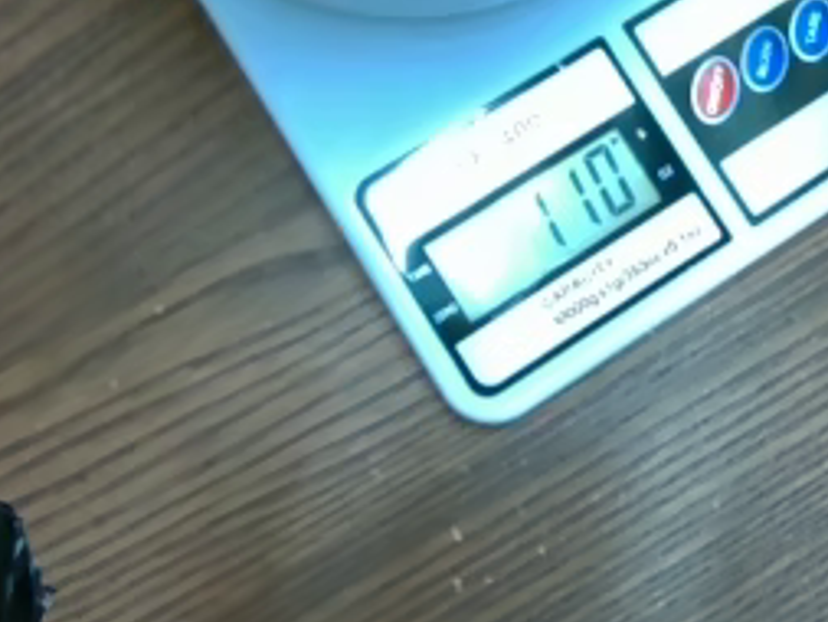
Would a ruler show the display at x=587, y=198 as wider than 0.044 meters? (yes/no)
No.
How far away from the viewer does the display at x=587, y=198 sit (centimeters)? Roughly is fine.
I'd say 24 centimeters.
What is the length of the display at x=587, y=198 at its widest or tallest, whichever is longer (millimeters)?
Somewhere around 51 millimeters.
